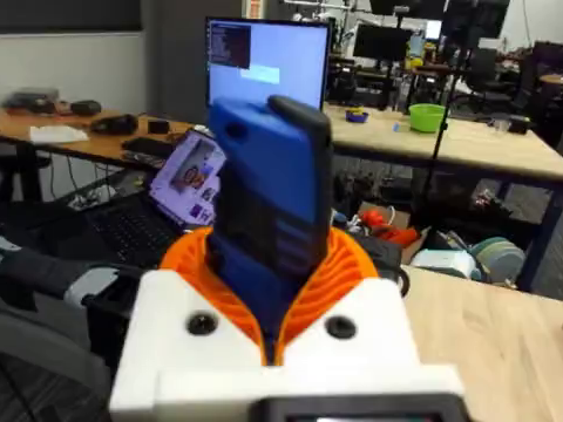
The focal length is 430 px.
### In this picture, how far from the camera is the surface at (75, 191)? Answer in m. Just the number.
2.74

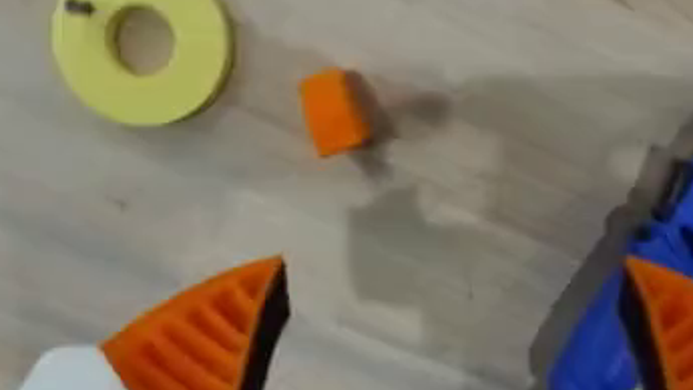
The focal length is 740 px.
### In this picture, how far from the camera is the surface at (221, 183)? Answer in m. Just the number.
0.42

